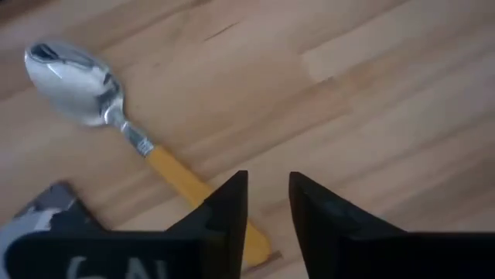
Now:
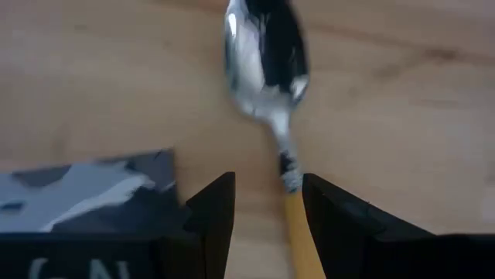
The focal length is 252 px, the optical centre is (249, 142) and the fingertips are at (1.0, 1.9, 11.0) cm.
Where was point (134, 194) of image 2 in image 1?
[51, 223]
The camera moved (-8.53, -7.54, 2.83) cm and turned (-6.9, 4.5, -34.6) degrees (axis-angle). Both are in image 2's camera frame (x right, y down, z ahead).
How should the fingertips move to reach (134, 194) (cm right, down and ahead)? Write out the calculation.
In image 1: (51, 223)
Lens distortion: small
Without the rotation = (51, 223) rotated by (6.9, -4.5, 34.6) degrees = (15, 57)
Parallax in y = 57 - 194 = -137 px
Pixels from centre = 57 - 142 = -85 px
Depth = (focal length × move down - pixels from centre × move ahead) / parallax = (252 × (-7.54) - (-85) × 2.83) / (-137) = (-1900.08 - (-240.55)) / (-137) = -1659.53 / (-137) = 12.1 cm
Right of the camera = (x - centre x) × depth / focal length = (134 - 249) × 12.1 / 252 = -5.5 cm
Down from the camera = (y - centre y) × depth / focal length = (194 - 142) × 12.1 / 252 = 2.5 cm
Offset = (right, down, depth) - fingertips = (-5.5, 2.5, 12.1) - (1.0, 1.9, 11.0) = (-6.5, 0.6, 1.1) cm
Is that point where the fingertips would close? no
